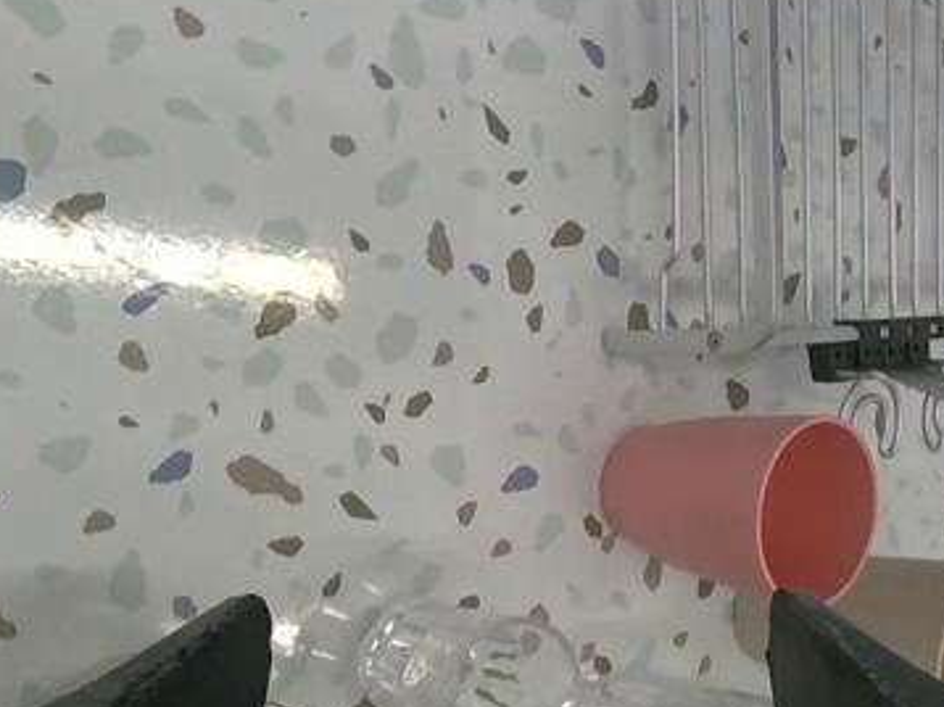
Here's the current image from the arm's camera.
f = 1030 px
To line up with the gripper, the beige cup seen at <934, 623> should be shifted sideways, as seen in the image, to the left.
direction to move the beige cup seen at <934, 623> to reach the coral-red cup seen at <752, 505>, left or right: left
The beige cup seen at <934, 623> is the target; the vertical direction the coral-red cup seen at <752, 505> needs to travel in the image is down.
